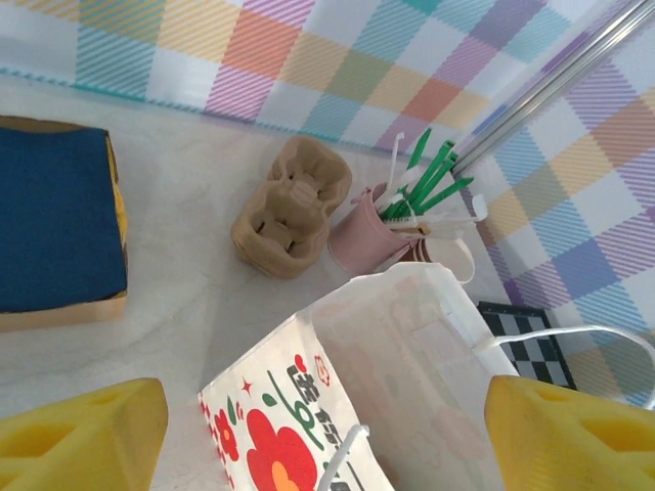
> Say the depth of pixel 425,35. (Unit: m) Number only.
0.621
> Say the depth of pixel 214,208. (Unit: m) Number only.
0.541
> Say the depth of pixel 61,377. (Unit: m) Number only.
0.363
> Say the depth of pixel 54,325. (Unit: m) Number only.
0.375
